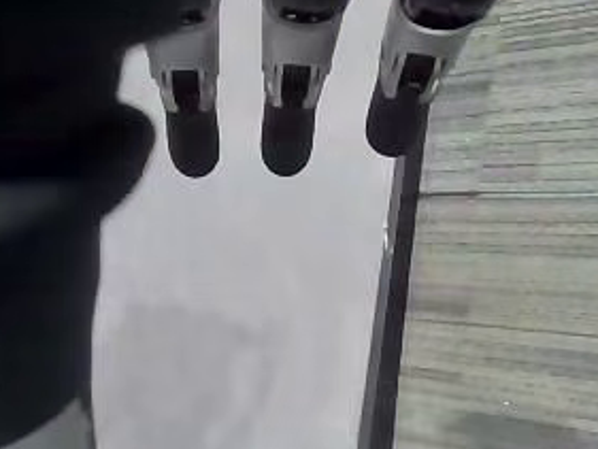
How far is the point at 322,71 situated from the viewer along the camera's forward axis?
148 millimetres

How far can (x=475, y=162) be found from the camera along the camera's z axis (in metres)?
0.730

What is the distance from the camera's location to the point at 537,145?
0.702m

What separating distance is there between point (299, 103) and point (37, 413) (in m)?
0.109

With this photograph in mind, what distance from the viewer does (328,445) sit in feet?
1.930

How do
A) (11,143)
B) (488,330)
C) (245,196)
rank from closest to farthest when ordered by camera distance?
(11,143) < (245,196) < (488,330)

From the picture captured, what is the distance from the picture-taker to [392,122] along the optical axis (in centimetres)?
16.4

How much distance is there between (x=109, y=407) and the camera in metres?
0.367

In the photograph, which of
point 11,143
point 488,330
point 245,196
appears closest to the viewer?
point 11,143

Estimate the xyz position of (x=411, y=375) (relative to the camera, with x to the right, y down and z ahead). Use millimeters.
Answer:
(122, 164, 697)

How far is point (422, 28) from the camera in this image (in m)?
0.130

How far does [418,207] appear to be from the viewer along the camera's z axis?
74.9cm

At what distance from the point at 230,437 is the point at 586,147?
0.459 meters

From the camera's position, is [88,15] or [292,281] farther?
[292,281]

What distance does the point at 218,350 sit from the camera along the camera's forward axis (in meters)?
0.453

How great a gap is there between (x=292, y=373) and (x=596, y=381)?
11.48 inches

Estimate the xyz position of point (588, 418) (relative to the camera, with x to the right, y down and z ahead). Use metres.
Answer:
(0.267, 0.181, 0.605)

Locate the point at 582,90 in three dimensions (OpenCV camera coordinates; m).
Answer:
(0.282, -0.132, 0.696)

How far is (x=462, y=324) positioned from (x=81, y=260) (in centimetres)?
66.3

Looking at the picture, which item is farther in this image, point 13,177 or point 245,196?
point 245,196
